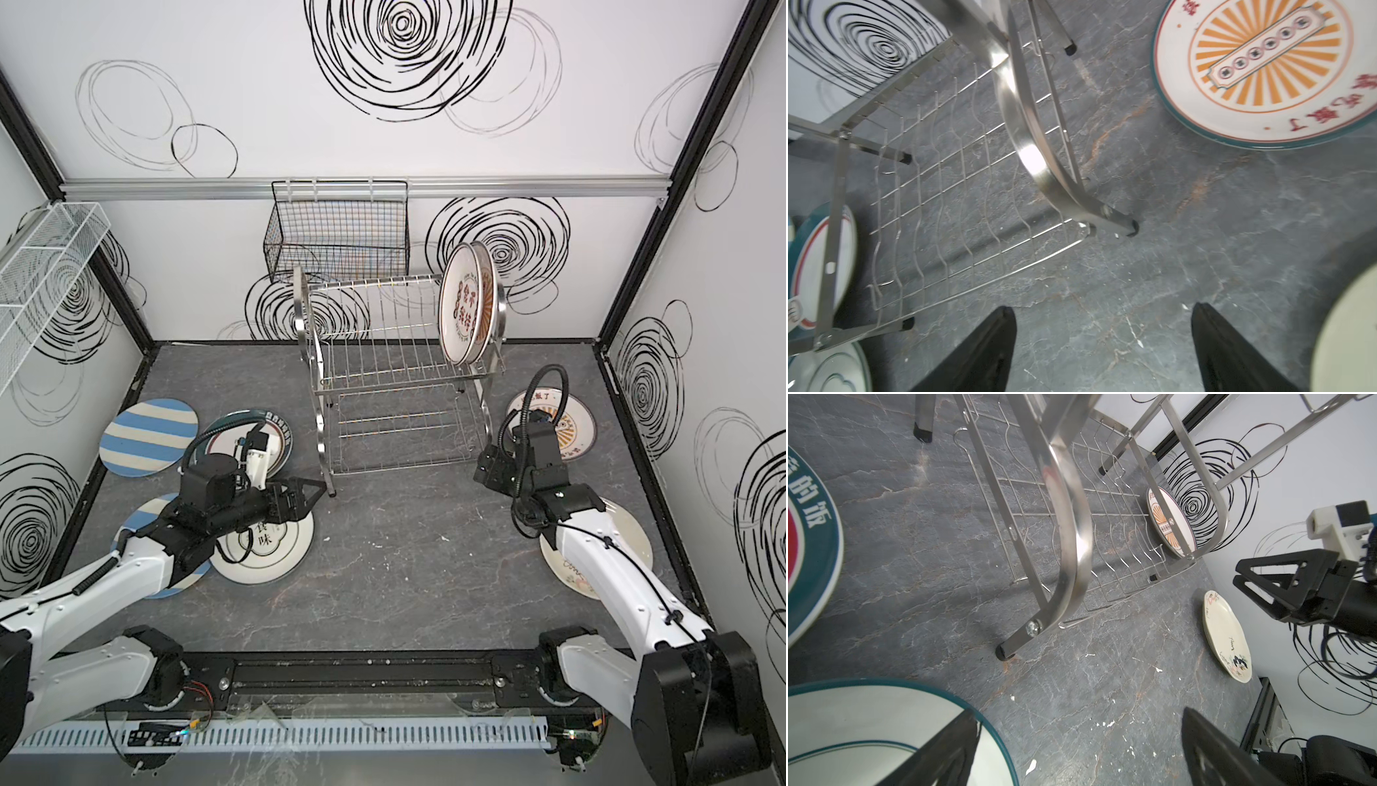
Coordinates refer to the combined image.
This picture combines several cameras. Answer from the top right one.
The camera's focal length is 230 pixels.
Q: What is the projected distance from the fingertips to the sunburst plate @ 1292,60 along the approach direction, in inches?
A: Looking down the gripper's axis, the fingertips are behind the sunburst plate @ 1292,60 by 6.3 inches.
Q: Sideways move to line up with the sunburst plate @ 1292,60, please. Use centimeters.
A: The horizontal offset in the image from the tool tip to the sunburst plate @ 1292,60 is 16.7 centimeters to the right.
